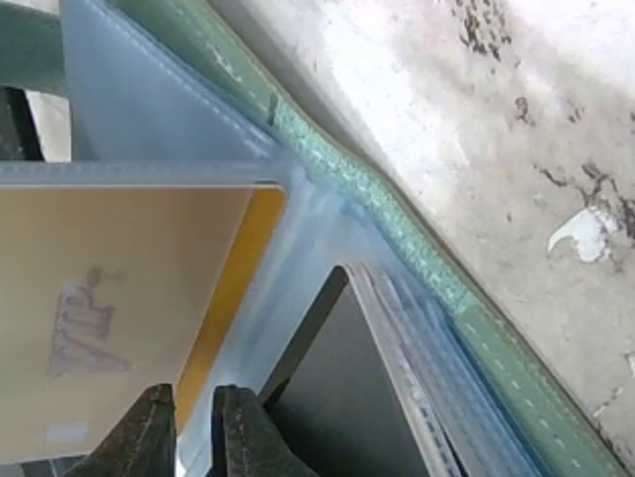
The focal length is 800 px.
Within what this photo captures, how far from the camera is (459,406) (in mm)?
105

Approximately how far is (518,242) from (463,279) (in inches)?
0.40

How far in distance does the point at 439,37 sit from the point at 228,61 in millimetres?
45

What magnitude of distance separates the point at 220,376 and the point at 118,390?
20mm

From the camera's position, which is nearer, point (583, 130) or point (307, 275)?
point (583, 130)

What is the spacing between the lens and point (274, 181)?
5.04 inches

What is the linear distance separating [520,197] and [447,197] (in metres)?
0.012

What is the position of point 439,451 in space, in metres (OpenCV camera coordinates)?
(0.016, 0.028, 0.105)

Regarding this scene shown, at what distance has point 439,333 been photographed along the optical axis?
11.0 centimetres

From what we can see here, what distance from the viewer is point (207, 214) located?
0.125 meters

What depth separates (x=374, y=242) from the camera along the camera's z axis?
11.9cm

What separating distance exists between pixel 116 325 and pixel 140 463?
0.039m

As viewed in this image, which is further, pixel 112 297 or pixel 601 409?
pixel 112 297

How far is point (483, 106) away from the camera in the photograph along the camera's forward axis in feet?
0.335

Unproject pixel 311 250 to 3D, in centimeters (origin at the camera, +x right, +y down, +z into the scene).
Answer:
(-0.1, 0.2, 12.8)

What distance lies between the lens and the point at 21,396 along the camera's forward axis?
0.141m

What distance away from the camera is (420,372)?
10.8 cm

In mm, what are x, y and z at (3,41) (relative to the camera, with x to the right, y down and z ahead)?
(-69, -43, 172)

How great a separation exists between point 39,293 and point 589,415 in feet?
0.269

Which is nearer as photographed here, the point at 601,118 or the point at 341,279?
the point at 601,118

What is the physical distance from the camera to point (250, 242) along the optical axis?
13.3 cm
